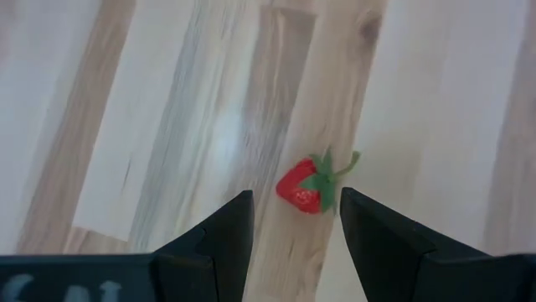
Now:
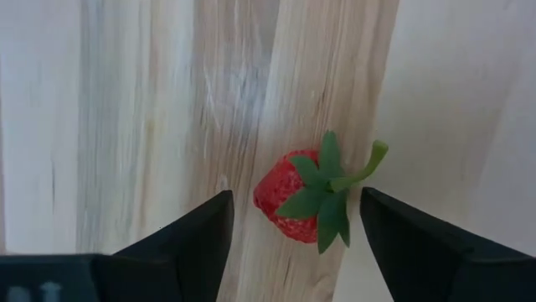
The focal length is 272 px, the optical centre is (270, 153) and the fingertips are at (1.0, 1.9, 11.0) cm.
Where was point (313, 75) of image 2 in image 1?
[318, 118]
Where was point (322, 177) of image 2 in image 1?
[321, 174]
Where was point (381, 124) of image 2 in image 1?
[357, 146]
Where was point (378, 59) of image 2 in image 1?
[355, 111]
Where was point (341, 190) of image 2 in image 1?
[333, 181]
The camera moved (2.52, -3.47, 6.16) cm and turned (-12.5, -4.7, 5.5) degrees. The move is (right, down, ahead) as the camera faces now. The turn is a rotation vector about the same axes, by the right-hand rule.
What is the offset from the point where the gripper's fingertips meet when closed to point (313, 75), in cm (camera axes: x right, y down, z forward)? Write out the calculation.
Same point in image 1: (318, 118)
Lens distortion: small
With the camera's turn undone = (318, 118) rotated by (12.5, 4.7, -5.5) degrees = (338, 48)
Disparity in y = 48 - 75 = -27 px
Pixels from centre = 48 - 153 = -105 px
Depth = (focal length * move down - pixels from centre * move ahead) / disparity = (272 * (-3.47) - (-105) * 6.16) / (-27) = (-943.84 - (-646.8)) / (-27) = -297.04 / (-27) = 11.0 cm
Right of the camera = (x - centre x) * depth / focal length = (313 - 270) * 11.0 / 272 = 1.7 cm
Down from the camera = (y - centre y) * depth / focal length = (75 - 153) * 11.0 / 272 = -3.2 cm
From the fingertips = (right, down, depth) - fingertips = (1.7, -3.2, 11.0) - (1.0, 1.9, 11.0) = (0.7, -5.1, 0.0) cm
Would closing now pinch that exact spot? no
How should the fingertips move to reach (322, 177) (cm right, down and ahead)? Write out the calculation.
Same point in image 1: (321, 174)
Lens distortion: small
With the camera's turn undone = (321, 174) rotated by (12.5, 4.7, -5.5) degrees = (344, 108)
Disparity in y = 108 - 177 = -69 px
Pixels from centre = 108 - 153 = -45 px
Depth = (focal length * move down - pixels from centre * move ahead) / disparity = (272 * (-3.47) - (-45) * 6.16) / (-69) = (-943.84 - (-277.2)) / (-69) = -666.64 / (-69) = 9.7 cm
Right of the camera = (x - centre x) * depth / focal length = (322 - 270) * 9.7 / 272 = 1.9 cm
Down from the camera = (y - centre y) * depth / focal length = (177 - 153) * 9.7 / 272 = 0.9 cm
From the fingertips = (right, down, depth) - fingertips = (1.9, 0.9, 9.7) - (1.0, 1.9, 11.0) = (0.9, -1.0, -1.3) cm
Would closing now pinch that exact spot? maybe
